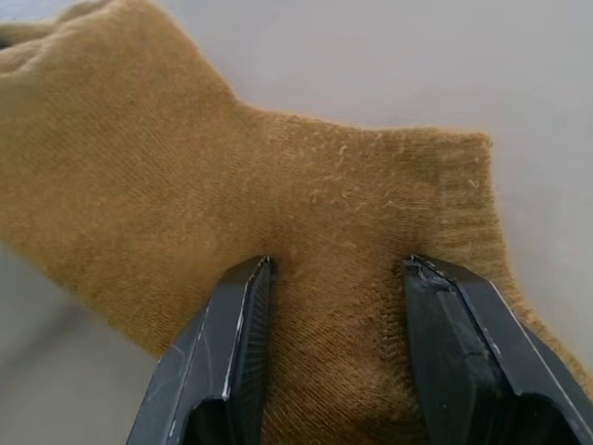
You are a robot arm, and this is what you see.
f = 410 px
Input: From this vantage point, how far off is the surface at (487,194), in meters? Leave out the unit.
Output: 0.097
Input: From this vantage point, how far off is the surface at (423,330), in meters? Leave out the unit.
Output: 0.077
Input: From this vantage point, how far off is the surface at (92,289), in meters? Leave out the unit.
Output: 0.094
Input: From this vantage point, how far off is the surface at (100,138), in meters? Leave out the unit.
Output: 0.103
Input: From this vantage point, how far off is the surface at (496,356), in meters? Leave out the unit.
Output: 0.061
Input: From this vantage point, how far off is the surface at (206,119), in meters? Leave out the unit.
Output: 0.114
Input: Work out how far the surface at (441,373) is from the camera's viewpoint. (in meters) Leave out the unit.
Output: 0.068
